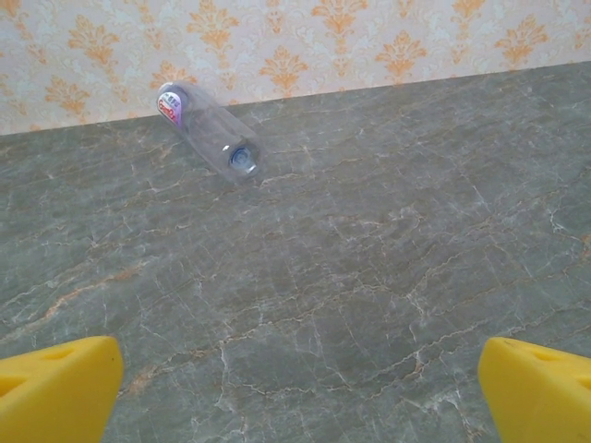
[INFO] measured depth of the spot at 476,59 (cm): 44.1
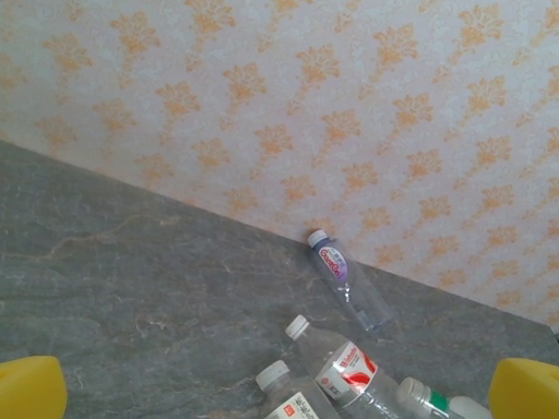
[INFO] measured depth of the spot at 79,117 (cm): 58.8
